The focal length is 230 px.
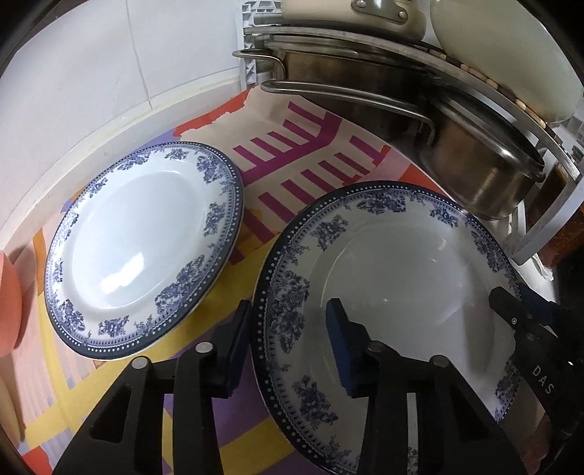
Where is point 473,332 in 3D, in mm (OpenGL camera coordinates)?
(131, -60, -112)

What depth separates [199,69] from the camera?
0.21 meters

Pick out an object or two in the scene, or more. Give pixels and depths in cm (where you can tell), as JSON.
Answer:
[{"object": "smaller plate", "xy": [142, 249], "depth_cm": 14.5}, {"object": "larger plate", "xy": [402, 278], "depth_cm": 13.7}, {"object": "tiled wall", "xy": [110, 55]}, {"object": "orange bowl", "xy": [9, 292]}]

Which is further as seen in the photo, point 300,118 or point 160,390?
point 300,118

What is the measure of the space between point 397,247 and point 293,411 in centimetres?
12.4

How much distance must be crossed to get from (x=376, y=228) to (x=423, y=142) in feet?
0.42

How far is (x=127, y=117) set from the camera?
0.19m

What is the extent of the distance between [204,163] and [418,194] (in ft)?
0.61

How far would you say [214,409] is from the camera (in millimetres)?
95

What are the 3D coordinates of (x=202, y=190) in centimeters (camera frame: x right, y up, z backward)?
(-7.0, 4.7, -16.8)

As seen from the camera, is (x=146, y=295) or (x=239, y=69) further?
(x=239, y=69)

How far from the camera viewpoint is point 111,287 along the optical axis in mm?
127

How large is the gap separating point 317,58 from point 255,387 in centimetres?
26.3

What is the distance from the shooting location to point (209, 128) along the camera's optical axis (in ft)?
0.76

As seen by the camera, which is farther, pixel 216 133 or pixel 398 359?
pixel 216 133

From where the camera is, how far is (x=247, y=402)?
9.8cm

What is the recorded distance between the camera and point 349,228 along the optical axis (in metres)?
0.15

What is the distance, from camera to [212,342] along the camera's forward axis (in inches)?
3.24
